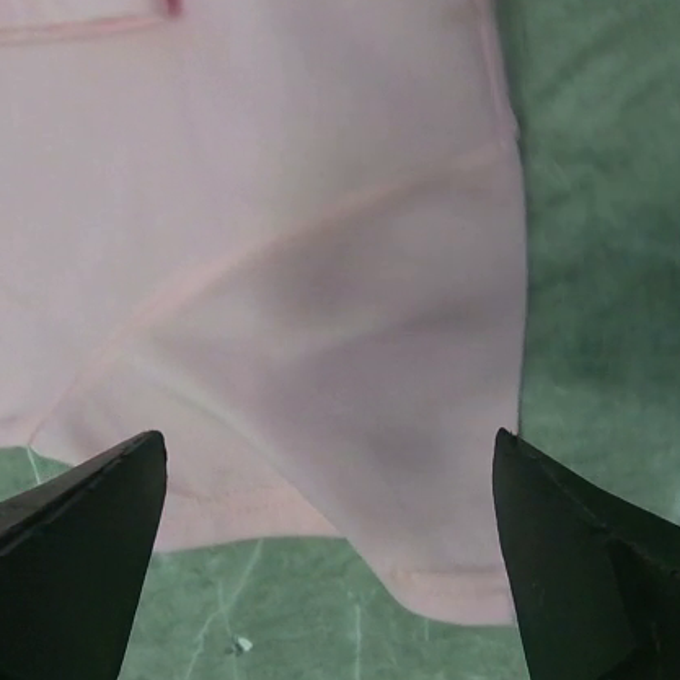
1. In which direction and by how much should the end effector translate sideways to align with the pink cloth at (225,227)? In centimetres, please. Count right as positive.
-2.9
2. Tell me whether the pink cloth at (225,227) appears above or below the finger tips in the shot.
above
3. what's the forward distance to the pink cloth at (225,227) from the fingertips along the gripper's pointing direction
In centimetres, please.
6.1
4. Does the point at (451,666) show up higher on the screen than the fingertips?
no
